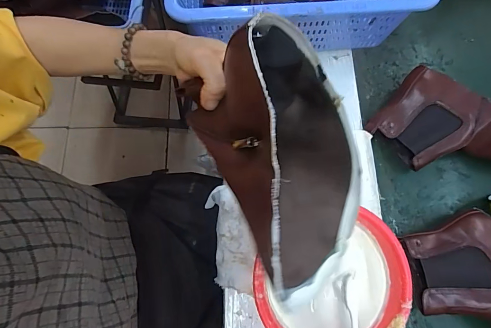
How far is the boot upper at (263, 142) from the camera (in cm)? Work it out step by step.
Opposite edges: (229, 40), (339, 261)
Real span: about 22.2 cm
Apparent span = sqrt((339 - 229)^2 + (261 - 40)^2) = 247 px
Focal length: about 310 px
Depth = focal length * real span / apparent span = 310 * 22.2 / 247 = 27.9 cm
